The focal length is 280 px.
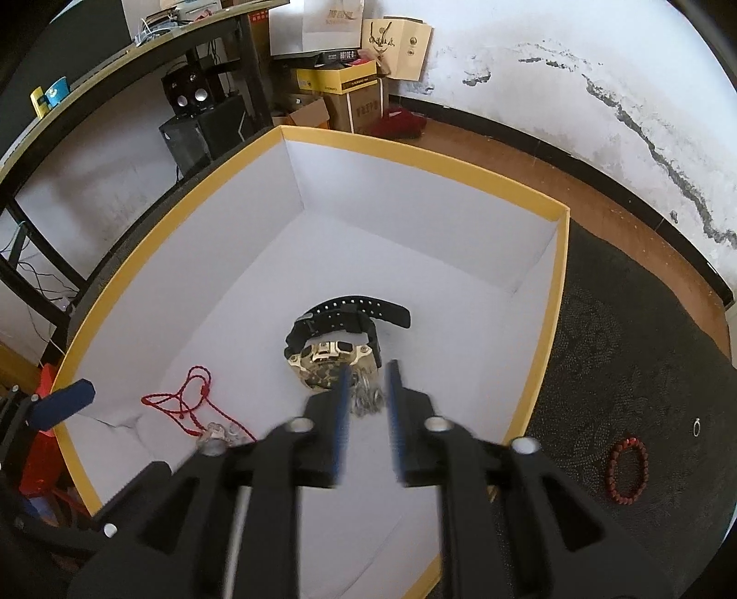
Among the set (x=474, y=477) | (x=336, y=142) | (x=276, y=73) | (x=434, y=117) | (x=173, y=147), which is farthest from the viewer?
(x=434, y=117)

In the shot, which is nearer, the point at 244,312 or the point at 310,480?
the point at 310,480

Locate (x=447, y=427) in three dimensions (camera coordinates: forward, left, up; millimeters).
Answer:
(73, -22, -36)

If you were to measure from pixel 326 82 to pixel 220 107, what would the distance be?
453 mm

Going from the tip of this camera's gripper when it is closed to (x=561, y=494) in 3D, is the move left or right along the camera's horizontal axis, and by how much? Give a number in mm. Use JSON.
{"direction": "right", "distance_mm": 46}

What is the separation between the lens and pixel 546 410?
0.585 feet

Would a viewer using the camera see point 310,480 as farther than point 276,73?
No

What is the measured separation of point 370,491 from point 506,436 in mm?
115

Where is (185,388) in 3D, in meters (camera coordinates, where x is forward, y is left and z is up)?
(0.198, 0.161, -0.074)

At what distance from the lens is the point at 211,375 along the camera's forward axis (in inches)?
8.03

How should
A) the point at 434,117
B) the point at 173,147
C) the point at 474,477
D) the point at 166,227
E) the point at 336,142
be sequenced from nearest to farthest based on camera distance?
the point at 474,477 < the point at 166,227 < the point at 336,142 < the point at 173,147 < the point at 434,117

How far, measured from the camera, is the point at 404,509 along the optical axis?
0.152 m

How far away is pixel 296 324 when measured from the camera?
0.198m

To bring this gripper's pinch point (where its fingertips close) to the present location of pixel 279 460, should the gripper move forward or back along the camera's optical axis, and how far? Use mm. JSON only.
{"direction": "back", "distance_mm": 70}

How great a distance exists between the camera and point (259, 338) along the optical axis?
0.721 ft

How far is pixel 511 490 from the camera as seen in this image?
54 mm

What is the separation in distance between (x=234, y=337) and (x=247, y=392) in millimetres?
51

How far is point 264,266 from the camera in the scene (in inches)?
10.06

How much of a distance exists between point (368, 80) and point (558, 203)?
1193 millimetres

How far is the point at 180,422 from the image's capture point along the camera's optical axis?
0.601ft

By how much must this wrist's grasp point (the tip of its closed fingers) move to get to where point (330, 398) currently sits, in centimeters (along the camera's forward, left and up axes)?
(-4.1, 1.4, 0.5)

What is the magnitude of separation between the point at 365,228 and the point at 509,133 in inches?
52.23

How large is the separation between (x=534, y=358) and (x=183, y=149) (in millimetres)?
1207

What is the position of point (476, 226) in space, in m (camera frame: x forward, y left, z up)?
(0.190, -0.077, 0.055)

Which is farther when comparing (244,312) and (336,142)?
(244,312)

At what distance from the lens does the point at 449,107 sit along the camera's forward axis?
117.1 cm

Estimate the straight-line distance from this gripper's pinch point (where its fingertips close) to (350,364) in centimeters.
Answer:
3.9
